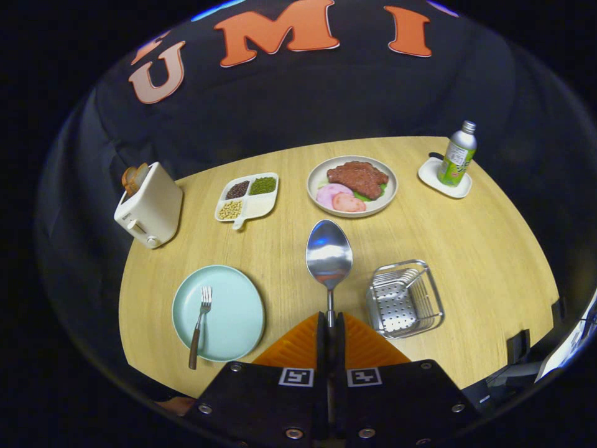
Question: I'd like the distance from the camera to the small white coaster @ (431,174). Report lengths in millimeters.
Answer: 415

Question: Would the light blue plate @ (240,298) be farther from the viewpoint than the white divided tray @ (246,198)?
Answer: Nope.

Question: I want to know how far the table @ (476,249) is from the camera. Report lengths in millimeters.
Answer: 276

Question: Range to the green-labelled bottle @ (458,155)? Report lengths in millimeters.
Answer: 305

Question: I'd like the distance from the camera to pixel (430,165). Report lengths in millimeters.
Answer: 435

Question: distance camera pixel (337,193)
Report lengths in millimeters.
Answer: 421

